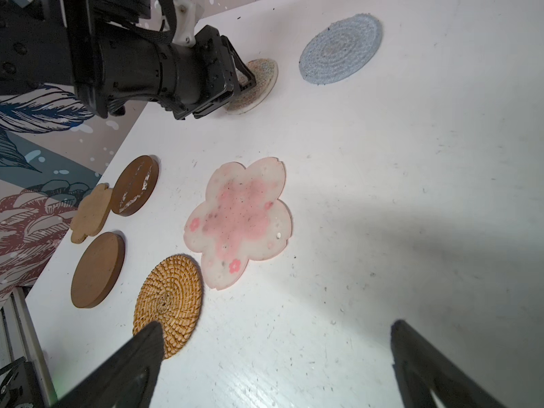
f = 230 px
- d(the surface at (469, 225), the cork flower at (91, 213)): 57 cm.
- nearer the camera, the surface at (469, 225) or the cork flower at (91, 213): The surface at (469, 225).
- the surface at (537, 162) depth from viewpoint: 16 cm.
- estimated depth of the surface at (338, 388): 17 cm.
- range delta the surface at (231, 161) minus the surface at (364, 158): 10 cm.
